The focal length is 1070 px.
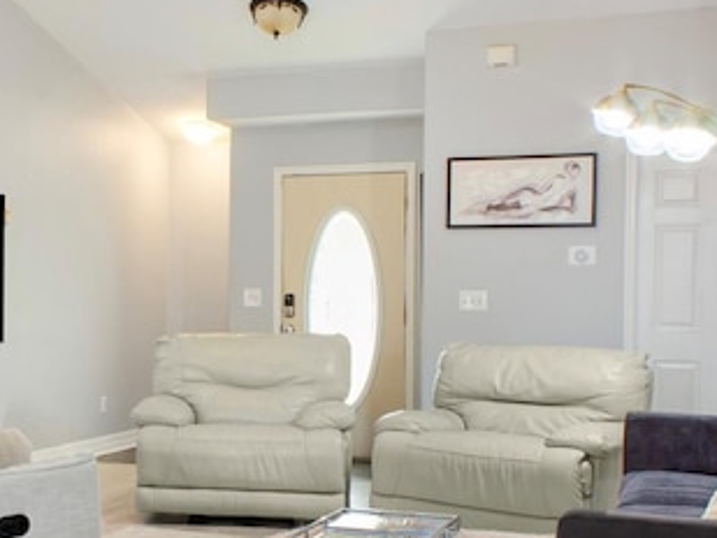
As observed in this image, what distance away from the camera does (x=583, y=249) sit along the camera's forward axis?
20.4 feet

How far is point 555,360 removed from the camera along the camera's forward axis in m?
5.09

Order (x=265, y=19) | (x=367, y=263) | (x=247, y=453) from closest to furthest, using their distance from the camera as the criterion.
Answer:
(x=247, y=453)
(x=265, y=19)
(x=367, y=263)

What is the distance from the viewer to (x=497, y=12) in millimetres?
6226

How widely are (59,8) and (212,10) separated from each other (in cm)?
94

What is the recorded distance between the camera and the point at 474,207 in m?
6.35

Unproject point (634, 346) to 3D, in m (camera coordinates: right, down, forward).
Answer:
(1.50, 0.43, 6.13)

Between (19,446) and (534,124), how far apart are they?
12.2 feet

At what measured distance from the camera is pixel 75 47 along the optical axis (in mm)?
6812

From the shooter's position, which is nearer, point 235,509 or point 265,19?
point 235,509

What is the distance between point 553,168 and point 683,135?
1702mm

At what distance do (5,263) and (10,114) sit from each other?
2.92ft

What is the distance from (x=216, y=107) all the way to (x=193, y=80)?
0.28m

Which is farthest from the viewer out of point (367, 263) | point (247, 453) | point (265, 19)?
point (367, 263)

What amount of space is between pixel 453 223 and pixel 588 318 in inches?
36.3

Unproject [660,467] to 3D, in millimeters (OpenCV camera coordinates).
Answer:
(1109, 740, 4134)

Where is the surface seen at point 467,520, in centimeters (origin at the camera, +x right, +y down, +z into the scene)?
(45, 105, 454)

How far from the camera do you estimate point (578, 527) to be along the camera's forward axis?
213 cm

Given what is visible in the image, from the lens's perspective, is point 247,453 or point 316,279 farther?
point 316,279

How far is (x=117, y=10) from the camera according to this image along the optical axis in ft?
20.7

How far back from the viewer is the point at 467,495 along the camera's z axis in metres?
4.51

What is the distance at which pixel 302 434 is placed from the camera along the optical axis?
4.83 meters

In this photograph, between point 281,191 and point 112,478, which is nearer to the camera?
point 112,478
